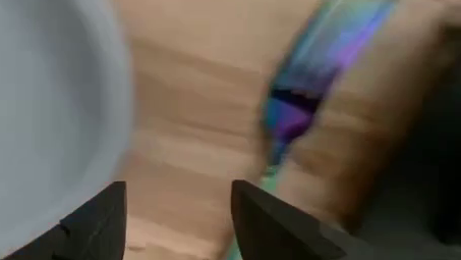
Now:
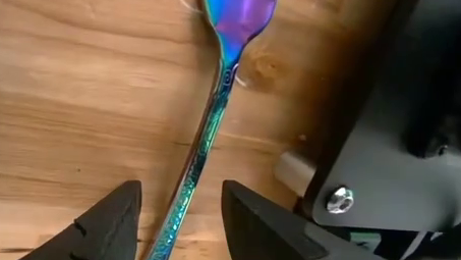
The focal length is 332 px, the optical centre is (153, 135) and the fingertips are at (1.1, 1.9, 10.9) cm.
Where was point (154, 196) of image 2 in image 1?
[223, 232]
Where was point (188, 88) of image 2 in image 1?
[252, 164]
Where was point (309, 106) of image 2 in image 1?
[347, 186]
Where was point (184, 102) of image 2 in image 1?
[250, 172]
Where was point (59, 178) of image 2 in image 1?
[166, 208]
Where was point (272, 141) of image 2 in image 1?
[317, 208]
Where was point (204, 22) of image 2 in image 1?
[262, 125]
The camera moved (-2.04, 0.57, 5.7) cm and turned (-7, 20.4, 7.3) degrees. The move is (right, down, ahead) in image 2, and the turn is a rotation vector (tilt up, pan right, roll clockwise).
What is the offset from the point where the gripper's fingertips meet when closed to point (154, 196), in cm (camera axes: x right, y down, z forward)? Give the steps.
In image 1: (223, 232)
Lens distortion: small
Corrected for the turn = (223, 232) rotated by (7, -20.4, -7.3) degrees = (112, 186)
Parallax in x = 112 - 154 = -42 px
Pixels from centre = 112 - 153 = -41 px
Depth = (focal length · move right - pixels from centre · move ahead) / parallax = (332 · (-2.04) - (-41) · 5.7) / (-42) = (-677.28 - (-233.7)) / (-42) = -443.58 / (-42) = 10.6 cm
Right of the camera = (x - centre x) · depth / focal length = (154 - 153) · 10.6 / 332 = 0.0 cm
Down from the camera = (y - centre y) · depth / focal length = (196 - 135) · 10.6 / 332 = 1.9 cm
From the fingertips = (right, down, depth) - fingertips = (0.0, 1.9, 10.6) - (1.1, 1.9, 10.9) = (-1.1, 0.0, -0.3) cm
Would closing now pinch that exact spot? yes
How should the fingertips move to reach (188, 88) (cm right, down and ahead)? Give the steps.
In image 1: (252, 164)
Lens distortion: small
Corrected for the turn = (252, 164) rotated by (7, -20.4, -7.3) degrees = (131, 118)
Parallax in x = 131 - 188 = -57 px
Pixels from centre = 131 - 153 = -22 px
Depth = (focal length · move right - pixels from centre · move ahead) / parallax = (332 · (-2.04) - (-22) · 5.7) / (-57) = (-677.28 - (-125.4)) / (-57) = -551.88 / (-57) = 9.7 cm
Right of the camera = (x - centre x) · depth / focal length = (188 - 153) · 9.7 / 332 = 1.0 cm
Down from the camera = (y - centre y) · depth / focal length = (88 - 135) · 9.7 / 332 = -1.4 cm
From the fingertips = (right, down, depth) - fingertips = (1.0, -1.4, 9.7) - (1.1, 1.9, 10.9) = (-0.1, -3.3, -1.2) cm
Would closing now pinch that exact spot? no
